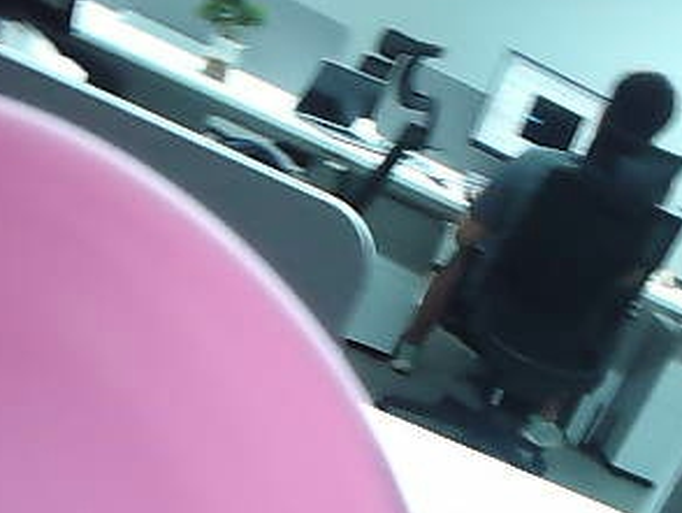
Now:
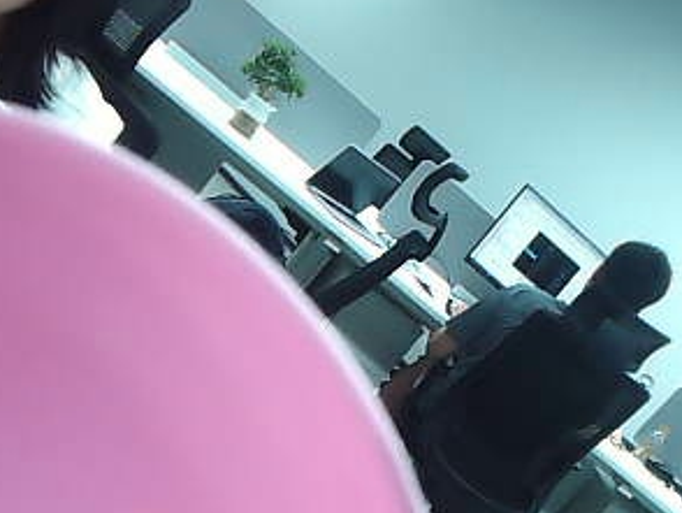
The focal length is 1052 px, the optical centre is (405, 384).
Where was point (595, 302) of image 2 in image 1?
[608, 146]
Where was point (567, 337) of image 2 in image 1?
[589, 189]
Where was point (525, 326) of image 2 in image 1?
[545, 189]
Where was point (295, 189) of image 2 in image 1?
[284, 119]
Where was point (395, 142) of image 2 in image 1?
[375, 53]
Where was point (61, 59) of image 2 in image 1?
[3, 24]
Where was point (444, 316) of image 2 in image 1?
[464, 204]
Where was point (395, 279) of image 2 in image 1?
[405, 181]
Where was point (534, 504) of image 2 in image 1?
[602, 364]
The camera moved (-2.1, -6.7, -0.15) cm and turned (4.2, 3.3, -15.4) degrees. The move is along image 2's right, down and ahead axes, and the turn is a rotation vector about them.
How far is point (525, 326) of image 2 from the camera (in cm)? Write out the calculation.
In image 1: (545, 189)
Lens distortion: small
With the camera's turn undone = (545, 189) rotated by (-4.2, -3.3, 15.4) degrees = (519, 303)
Disparity in y = 303 - 326 = -23 px
Pixels from centre = 303 - 384 = -81 px
Depth = (focal length × move down - pixels from centre × move ahead) / disparity = (1052 × (-6.7) - (-81) × (-0.15)) / (-23) = (-7048.4 - 12.15) / (-23) = -7060.55 / (-23) = 307.0 cm
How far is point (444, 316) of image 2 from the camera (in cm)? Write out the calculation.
In image 1: (464, 204)
Lens distortion: small
With the camera's turn undone = (464, 204) rotated by (-4.2, -3.3, 15.4) degrees = (439, 296)
Disparity in y = 296 - 316 = -20 px
Pixels from centre = 296 - 384 = -88 px
Depth = (focal length × move down - pixels from centre × move ahead) / disparity = (1052 × (-6.7) - (-88) × (-0.15)) / (-20) = (-7048.4 - 13.2) / (-20) = -7061.6 / (-20) = 353.1 cm
